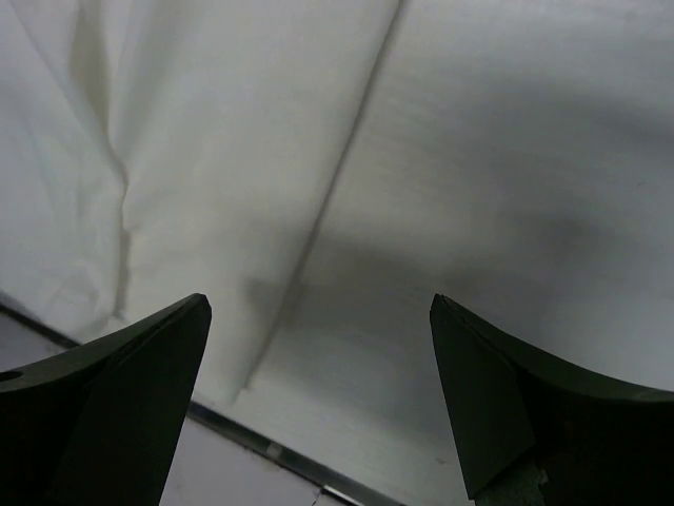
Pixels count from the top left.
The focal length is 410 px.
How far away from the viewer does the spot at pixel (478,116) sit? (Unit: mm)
121 mm
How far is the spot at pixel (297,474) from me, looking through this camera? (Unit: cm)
23.2 cm
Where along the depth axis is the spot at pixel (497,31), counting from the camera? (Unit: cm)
11.0 cm
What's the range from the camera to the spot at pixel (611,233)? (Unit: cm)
12.1 cm
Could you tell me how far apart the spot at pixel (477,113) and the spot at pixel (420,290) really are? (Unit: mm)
65 mm
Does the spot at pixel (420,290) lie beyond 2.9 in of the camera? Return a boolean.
true
